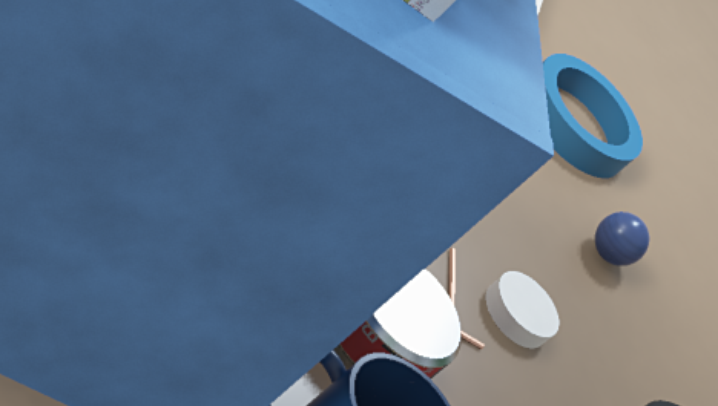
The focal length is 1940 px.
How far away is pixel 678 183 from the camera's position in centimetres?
158.3

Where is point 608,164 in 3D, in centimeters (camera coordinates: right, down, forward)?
(19.1, -2.9, 149.0)

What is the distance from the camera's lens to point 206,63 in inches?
33.13

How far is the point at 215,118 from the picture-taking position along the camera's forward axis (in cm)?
86.4

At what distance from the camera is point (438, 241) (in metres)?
0.917

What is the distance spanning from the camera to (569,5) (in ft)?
5.418

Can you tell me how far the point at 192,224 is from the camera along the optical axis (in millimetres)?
909

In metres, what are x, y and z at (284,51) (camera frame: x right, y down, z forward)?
(-0.032, -0.065, 0.837)

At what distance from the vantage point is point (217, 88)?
851 mm

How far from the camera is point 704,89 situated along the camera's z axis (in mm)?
1722

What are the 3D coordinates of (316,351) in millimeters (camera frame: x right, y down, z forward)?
(-21, 74, 970)

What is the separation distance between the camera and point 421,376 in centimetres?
104.1
